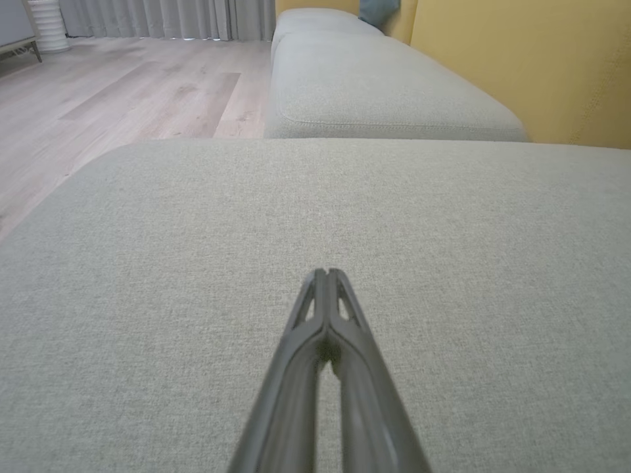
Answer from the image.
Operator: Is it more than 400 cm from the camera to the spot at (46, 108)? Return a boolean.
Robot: false
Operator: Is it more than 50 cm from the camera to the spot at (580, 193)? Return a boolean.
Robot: false
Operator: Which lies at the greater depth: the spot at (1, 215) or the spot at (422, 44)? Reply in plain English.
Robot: The spot at (422, 44) is further.
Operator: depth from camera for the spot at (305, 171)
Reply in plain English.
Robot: I'd say 36.5 cm.
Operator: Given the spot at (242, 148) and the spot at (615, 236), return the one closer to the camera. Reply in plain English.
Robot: Closer: the spot at (615, 236)
